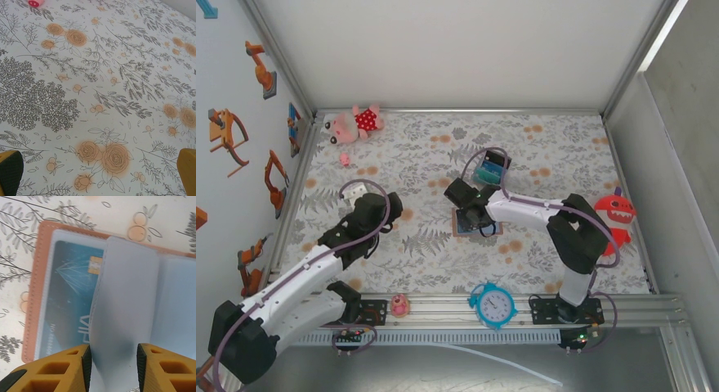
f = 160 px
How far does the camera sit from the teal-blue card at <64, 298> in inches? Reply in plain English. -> The distance between the lens and the teal-blue card at <64, 298> is 4in.
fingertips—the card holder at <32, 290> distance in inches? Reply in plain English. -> Distance from the claw tips to the card holder at <32, 290> is estimated at 3in.
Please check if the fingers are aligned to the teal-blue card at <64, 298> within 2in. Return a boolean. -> true
